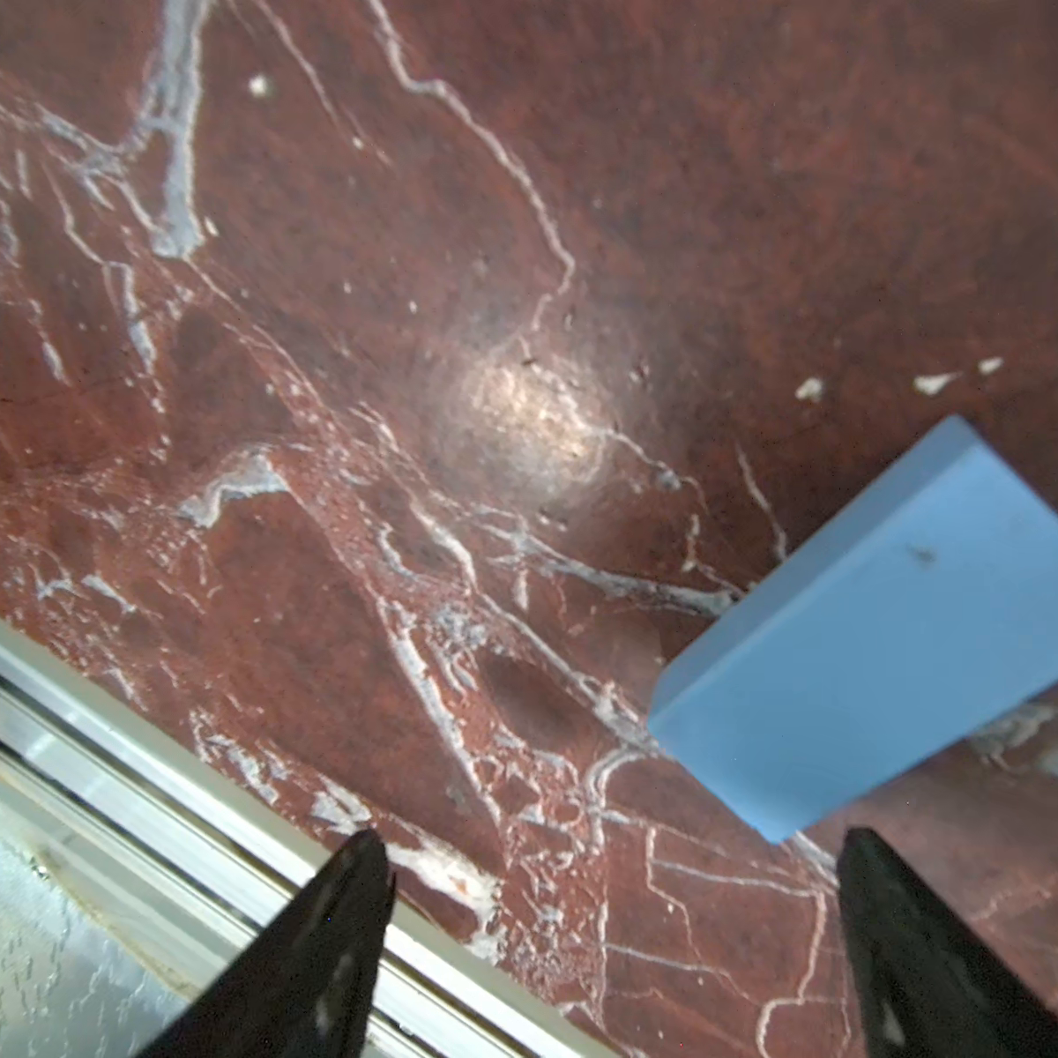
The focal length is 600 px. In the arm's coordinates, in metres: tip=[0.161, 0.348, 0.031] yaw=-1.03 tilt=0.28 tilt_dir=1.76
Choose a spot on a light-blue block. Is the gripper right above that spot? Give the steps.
Light-blue block: pixel (904, 623)
Spot straight below the gripper: (644, 755)
Gap right in the image ≈ 0.037 m
Gap up in the image ≈ 0.043 m
Image right, in the arm's axes = (cos(yaw), sin(yaw)) = (cos(-1.03), sin(-1.03)) = (0.515, -0.857)
Image up, in the arm's axes = (-sin(yaw), cos(yaw)) = (0.857, 0.515)
Move = gap right × image right + gap up × image up = 0.037 × (0.515, -0.857) + 0.043 × (0.857, 0.515) = (0.056, -0.010) m
New position = tip + move = (0.161, 0.348) + (0.056, -0.010) = (0.217, 0.338) m
Distance to move = √(0.056² + (-0.010)²) = 0.057 m
Lined up (within 0.02 m)? 0.057 ≥ 0.02, so no
